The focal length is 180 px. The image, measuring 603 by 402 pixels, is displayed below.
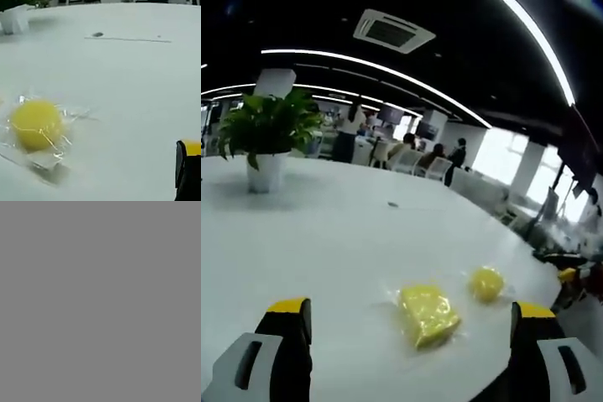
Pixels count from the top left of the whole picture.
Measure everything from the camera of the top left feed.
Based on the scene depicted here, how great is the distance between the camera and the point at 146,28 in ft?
2.24

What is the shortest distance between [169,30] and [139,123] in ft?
1.72

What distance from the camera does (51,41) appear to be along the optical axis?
2.137 feet

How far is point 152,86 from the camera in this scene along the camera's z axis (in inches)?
14.38

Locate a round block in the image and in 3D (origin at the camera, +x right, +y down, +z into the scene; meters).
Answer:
[35, 123], at (-0.092, 0.036, 0.246)

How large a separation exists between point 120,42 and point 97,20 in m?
0.33

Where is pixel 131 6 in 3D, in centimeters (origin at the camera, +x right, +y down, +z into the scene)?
(22.0, -59.2, 103.5)

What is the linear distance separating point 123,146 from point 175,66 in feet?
0.89

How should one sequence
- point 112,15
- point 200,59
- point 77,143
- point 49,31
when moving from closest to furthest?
1. point 77,143
2. point 200,59
3. point 49,31
4. point 112,15

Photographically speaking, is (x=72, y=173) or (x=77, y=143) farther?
(x=77, y=143)

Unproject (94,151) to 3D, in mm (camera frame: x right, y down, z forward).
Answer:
(-7, 73, 251)

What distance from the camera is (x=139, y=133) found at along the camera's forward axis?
27.1 centimetres

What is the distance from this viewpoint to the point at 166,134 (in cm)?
26.2

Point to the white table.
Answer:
[154,86]

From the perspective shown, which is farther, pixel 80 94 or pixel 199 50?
pixel 199 50

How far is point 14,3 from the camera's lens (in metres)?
0.66

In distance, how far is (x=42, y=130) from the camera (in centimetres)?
24.0

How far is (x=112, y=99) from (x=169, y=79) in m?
0.14

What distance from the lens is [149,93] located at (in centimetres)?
34.7
